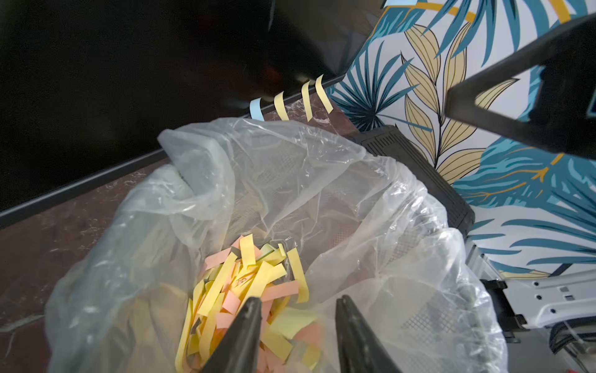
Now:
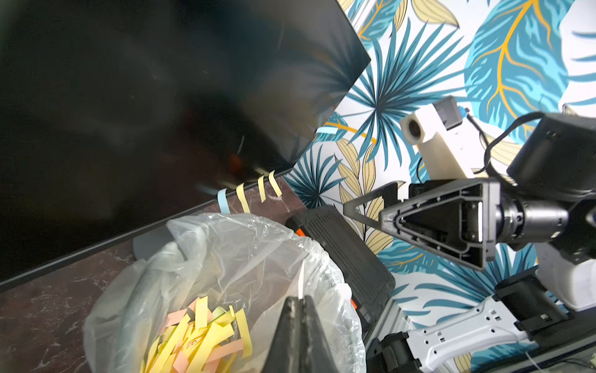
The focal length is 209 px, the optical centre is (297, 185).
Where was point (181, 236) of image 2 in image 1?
[183, 154]
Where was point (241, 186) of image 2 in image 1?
[280, 97]
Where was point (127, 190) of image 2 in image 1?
[90, 82]
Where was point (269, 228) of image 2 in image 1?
[327, 145]
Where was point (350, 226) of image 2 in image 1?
[417, 151]
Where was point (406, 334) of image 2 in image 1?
[503, 283]
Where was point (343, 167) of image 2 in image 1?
[414, 71]
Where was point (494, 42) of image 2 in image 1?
out of view
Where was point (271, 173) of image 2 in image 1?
[318, 80]
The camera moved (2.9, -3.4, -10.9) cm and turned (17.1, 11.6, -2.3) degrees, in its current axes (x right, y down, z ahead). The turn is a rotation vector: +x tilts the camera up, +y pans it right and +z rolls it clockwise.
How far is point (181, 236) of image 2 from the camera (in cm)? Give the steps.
Same point in image 1: (183, 154)
Lens distortion: small
Without the rotation = (183, 154) rotated by (-17.1, -11.6, 2.3) degrees = (121, 211)
Disparity in x = 121 - 181 = -60 px
Pixels from centre = 121 - 297 = -176 px
Depth = (focal length * move right - pixels from centre * move ahead) / disparity = (209 * 2.9 - (-176) * (-10.9)) / (-60) = (606.1 - 1918.4) / (-60) = -1312.3 / (-60) = 21.9 cm
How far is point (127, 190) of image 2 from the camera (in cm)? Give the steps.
Same point in image 1: (90, 82)
Lens distortion: small
Without the rotation = (90, 82) rotated by (-17.1, -11.6, 2.3) degrees = (23, 126)
Disparity in x = 23 - 127 = -104 px
Pixels from centre = 23 - 297 = -274 px
Depth = (focal length * move right - pixels from centre * move ahead) / disparity = (209 * 2.9 - (-274) * (-10.9)) / (-104) = (606.1 - 2986.6) / (-104) = -2380.5 / (-104) = 22.9 cm
